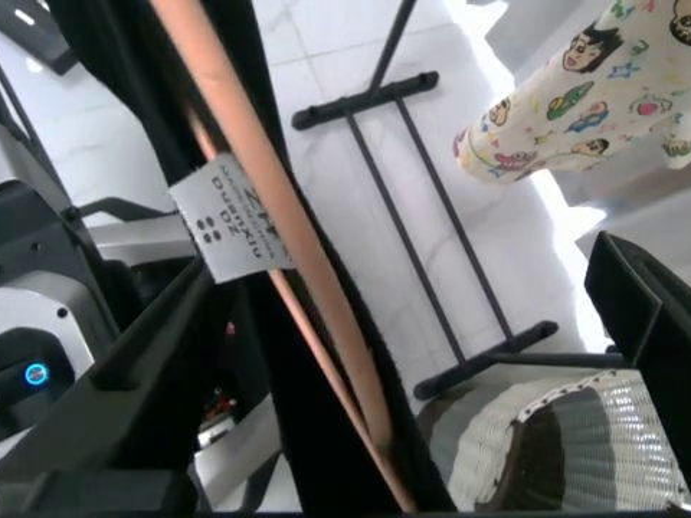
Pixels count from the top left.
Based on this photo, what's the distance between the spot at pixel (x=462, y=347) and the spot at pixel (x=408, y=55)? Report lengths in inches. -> 31.1
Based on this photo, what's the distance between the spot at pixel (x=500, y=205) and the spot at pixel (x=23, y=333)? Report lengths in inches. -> 43.1
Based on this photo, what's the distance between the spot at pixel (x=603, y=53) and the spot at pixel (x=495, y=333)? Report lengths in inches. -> 35.8
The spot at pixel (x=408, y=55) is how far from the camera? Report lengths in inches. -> 49.1
